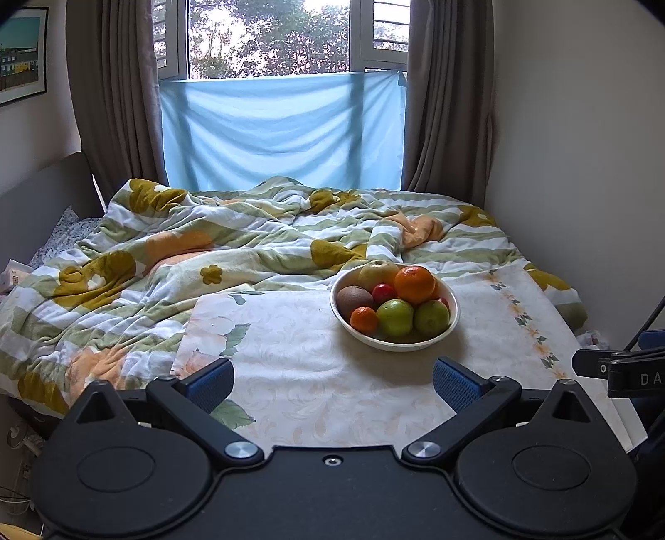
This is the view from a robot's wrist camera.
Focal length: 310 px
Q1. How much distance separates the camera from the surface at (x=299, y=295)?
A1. 52 cm

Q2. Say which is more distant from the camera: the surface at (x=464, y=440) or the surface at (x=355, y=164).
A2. The surface at (x=355, y=164)

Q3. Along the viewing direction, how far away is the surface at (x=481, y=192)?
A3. 145 cm

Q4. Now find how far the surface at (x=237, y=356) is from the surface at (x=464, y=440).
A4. 39 cm

